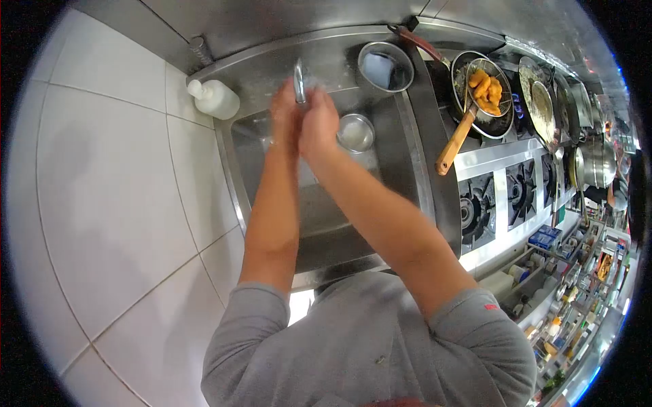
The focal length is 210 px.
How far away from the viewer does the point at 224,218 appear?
1.660 feet

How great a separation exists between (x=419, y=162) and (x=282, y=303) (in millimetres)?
544

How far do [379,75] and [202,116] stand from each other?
50.7cm

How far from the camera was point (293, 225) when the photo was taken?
0.390 meters

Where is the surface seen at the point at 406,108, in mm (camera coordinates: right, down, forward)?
(247, -285, 565)

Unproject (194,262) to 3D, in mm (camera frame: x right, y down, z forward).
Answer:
(-253, 118, 328)

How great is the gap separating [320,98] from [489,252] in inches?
94.06

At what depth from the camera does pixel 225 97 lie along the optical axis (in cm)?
43.5

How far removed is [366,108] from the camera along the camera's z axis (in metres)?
0.822

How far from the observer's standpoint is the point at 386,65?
19.48 inches

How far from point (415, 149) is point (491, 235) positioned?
0.547m

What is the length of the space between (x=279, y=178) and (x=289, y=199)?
0.141 feet

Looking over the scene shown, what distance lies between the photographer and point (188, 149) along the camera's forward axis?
38.1 cm

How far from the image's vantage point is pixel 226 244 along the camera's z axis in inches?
18.38

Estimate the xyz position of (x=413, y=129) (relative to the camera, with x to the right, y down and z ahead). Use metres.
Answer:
(0.268, -0.219, 0.576)

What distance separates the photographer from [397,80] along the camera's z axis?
0.502 m

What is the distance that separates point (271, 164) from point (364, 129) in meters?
0.591

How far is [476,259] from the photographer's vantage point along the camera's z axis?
1.756 m
